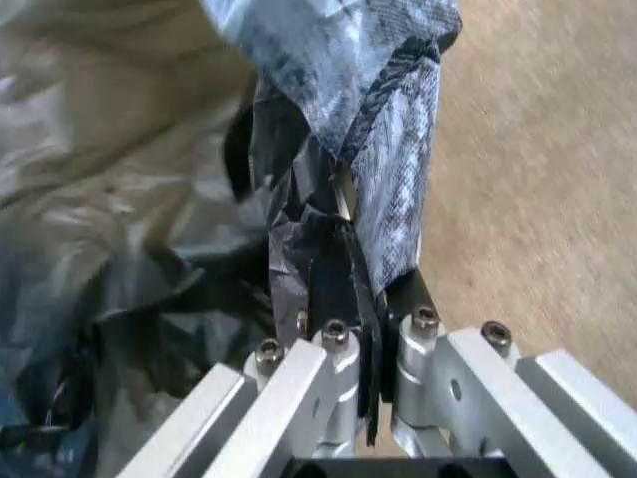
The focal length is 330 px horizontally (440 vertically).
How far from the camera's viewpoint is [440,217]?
0.419 m

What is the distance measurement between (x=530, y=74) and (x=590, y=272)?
18.0 cm

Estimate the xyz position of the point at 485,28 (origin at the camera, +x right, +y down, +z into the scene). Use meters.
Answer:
(0.212, -0.200, 0.409)

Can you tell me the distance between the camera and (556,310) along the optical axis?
34.8 cm

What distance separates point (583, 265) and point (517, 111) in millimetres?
148

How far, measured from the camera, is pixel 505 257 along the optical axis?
14.86 inches

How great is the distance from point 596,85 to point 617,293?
0.166m

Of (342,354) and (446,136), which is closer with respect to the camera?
(342,354)

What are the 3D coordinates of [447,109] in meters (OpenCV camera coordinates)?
(0.169, -0.127, 0.424)

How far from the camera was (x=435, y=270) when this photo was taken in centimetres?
41.7

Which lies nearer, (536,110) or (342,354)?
(342,354)

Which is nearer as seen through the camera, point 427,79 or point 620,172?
point 427,79

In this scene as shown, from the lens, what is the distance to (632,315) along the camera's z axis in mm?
317

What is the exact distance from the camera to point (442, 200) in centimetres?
41.9

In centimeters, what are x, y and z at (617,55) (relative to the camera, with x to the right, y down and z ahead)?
(31.4, -14.4, 33.8)

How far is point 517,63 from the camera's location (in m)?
0.386

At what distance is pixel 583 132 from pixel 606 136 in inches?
0.77

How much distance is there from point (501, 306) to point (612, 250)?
0.111 metres

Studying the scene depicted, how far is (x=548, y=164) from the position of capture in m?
0.361

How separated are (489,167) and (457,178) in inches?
1.46

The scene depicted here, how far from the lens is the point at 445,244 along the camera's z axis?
16.28 inches
